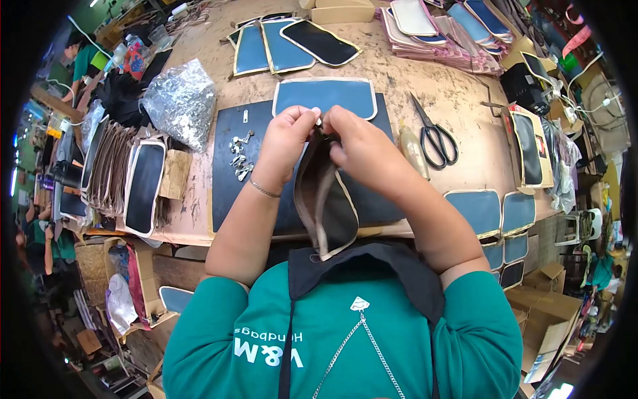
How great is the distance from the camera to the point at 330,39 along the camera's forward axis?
1.527 ft

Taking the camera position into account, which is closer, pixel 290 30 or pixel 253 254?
pixel 253 254

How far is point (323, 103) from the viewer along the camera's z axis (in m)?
0.418

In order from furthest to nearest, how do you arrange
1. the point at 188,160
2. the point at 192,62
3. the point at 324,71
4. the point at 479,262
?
the point at 324,71 → the point at 188,160 → the point at 192,62 → the point at 479,262

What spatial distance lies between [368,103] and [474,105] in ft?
1.217

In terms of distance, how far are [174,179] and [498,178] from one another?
0.851 meters

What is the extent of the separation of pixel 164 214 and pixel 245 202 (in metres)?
0.327

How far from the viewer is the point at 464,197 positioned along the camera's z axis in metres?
0.420

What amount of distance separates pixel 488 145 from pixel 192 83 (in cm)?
79.0

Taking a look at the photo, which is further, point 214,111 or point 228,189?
point 214,111

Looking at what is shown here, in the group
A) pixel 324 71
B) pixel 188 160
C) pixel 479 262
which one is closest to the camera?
pixel 479 262

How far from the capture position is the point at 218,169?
405 millimetres

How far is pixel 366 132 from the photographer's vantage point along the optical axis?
24.3 cm

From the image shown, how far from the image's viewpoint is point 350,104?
0.416 metres

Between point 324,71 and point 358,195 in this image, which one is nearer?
point 358,195

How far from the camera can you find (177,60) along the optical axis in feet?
1.617

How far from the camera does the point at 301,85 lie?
43.4 cm

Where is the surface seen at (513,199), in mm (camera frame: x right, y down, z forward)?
(565, 7, 413)

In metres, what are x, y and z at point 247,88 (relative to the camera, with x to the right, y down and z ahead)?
(-0.205, -0.289, 0.460)

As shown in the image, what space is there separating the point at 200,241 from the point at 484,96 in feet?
3.119

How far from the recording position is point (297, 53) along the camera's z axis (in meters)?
0.445

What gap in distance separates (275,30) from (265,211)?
1.759 ft

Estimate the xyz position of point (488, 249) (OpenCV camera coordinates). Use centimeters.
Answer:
(65.8, 21.0, 60.7)
